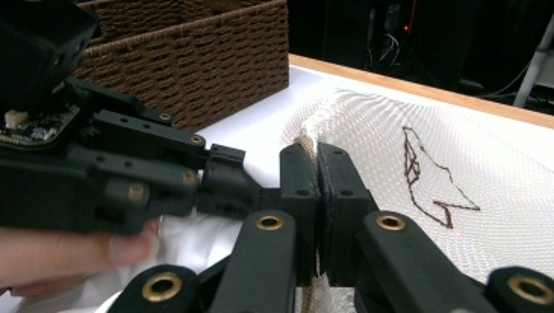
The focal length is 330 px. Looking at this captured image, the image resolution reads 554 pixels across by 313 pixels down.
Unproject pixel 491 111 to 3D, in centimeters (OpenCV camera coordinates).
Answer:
(25.9, -5.5, 39.2)

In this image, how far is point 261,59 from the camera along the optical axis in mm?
421

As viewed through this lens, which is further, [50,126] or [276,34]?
[276,34]

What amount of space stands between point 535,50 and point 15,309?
166.0cm

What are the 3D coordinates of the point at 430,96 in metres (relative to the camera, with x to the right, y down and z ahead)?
(0.204, -0.081, 0.433)

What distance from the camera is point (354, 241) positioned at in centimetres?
7.8

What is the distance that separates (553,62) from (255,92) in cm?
139.2

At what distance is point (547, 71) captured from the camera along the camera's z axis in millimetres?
1269

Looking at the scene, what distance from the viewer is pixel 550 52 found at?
4.062ft

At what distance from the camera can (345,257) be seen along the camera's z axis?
3.16 inches

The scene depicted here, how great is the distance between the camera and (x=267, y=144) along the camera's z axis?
36.0 cm

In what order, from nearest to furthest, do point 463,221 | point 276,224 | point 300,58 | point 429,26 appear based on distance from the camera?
1. point 276,224
2. point 463,221
3. point 300,58
4. point 429,26

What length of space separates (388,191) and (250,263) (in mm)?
154

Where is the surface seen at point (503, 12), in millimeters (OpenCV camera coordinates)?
(953, -606, 1362)

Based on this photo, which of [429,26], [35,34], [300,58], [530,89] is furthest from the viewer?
[429,26]

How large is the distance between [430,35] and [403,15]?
0.777 feet

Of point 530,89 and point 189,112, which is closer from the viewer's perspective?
point 189,112

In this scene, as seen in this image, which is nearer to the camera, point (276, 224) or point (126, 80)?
point (276, 224)

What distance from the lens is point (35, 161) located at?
0.355ft

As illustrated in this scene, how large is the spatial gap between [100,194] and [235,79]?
308 millimetres

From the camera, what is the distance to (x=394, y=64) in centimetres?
170.0

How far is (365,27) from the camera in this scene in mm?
1476

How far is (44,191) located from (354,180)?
100mm
